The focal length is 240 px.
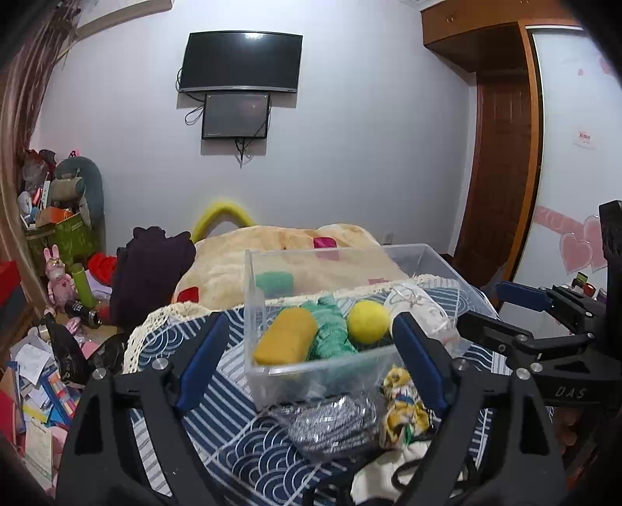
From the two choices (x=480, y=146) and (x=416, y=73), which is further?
(x=480, y=146)

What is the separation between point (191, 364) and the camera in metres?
0.071

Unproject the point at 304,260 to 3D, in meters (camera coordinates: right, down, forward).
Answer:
(-0.009, 0.011, 0.296)

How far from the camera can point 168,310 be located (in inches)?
11.27

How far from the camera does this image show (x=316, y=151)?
150.2 cm

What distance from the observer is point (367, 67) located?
1.321m

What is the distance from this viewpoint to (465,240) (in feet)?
6.607

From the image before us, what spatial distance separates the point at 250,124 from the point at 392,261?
129.3 cm

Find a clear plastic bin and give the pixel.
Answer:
[322,366]

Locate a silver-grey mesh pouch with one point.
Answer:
[334,424]

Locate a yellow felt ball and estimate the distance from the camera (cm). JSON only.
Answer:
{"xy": [367, 320], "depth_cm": 24.2}

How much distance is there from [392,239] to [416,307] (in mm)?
1841

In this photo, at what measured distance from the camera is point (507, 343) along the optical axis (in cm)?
9.1

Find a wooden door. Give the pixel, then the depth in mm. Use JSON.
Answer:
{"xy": [501, 175], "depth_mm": 1509}

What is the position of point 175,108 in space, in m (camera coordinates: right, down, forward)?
(-0.848, -0.887, 1.108)

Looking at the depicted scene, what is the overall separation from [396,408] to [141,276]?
697 millimetres

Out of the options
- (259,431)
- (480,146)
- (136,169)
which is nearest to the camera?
(259,431)

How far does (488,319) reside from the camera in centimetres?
11.1

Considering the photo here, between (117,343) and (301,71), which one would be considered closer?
(117,343)

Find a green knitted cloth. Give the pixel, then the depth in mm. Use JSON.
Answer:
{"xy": [331, 334], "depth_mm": 229}

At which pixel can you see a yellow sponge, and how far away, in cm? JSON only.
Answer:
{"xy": [285, 341], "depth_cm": 18.2}

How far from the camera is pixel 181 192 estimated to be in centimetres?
134.4

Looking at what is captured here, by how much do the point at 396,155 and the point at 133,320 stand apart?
188.9 centimetres
